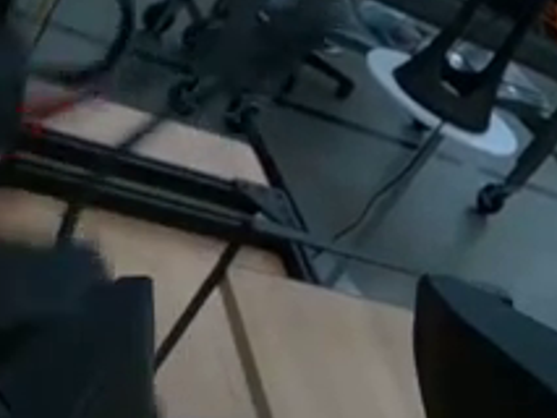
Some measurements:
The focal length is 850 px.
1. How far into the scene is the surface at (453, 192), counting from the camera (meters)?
3.362 meters
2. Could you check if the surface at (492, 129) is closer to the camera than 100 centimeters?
nope
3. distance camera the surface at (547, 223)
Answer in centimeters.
355.5 centimeters
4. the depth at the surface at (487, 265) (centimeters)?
296.5 centimeters
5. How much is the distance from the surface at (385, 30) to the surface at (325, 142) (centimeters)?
47.1 centimeters
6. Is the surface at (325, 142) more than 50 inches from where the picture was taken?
yep
